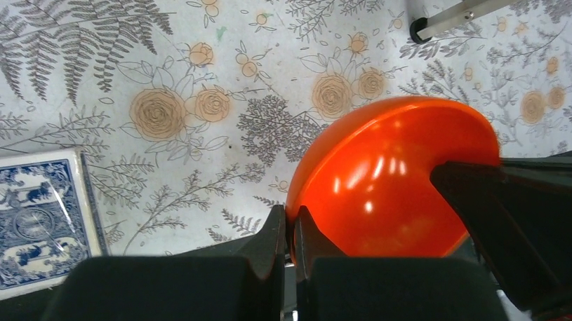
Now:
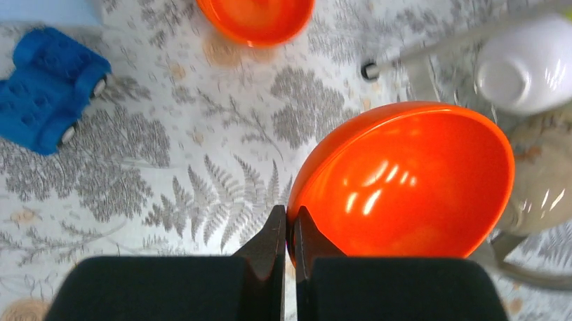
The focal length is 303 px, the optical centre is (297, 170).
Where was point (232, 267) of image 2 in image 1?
on the gripper
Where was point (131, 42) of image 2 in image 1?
out of view
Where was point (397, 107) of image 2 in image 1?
moved
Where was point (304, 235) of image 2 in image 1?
on the gripper
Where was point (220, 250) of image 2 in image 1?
[73, 103]
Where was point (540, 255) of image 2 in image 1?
out of view
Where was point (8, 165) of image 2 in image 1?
out of view
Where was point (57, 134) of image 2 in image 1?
out of view
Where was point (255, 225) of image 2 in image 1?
[111, 55]
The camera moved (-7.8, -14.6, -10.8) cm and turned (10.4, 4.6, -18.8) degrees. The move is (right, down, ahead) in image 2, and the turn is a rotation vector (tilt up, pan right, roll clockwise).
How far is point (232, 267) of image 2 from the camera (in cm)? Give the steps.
Same point in image 1: it moves with the camera, so can't triangulate
Depth ~ 3.4 cm
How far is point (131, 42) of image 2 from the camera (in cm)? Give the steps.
Same point in image 1: out of view, so can't triangulate
Depth ~ 27.7 cm
